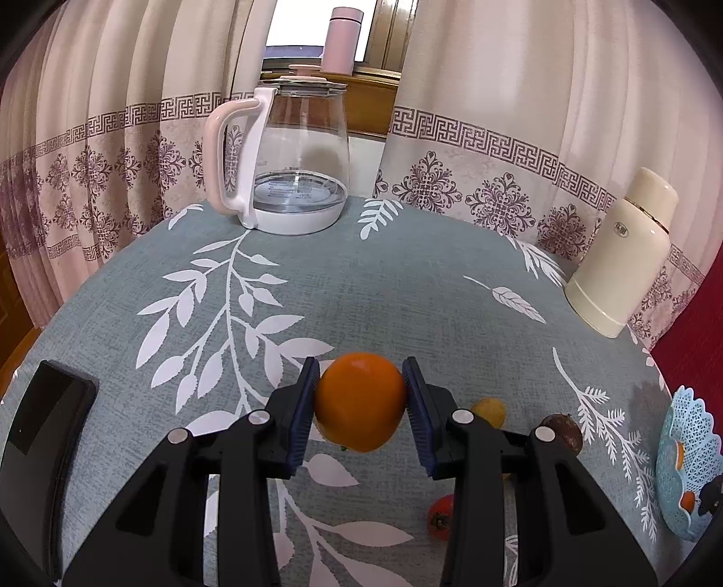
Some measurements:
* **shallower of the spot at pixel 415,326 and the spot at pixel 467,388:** spot at pixel 467,388
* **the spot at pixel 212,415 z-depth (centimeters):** 14.0
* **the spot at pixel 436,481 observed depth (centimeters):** 13.3
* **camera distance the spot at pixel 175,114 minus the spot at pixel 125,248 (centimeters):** 14.2
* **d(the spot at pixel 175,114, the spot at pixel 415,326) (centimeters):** 57.7
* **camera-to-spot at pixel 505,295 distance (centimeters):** 29.5
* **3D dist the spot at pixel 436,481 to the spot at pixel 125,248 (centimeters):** 36.3
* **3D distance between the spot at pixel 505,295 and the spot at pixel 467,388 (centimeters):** 15.5
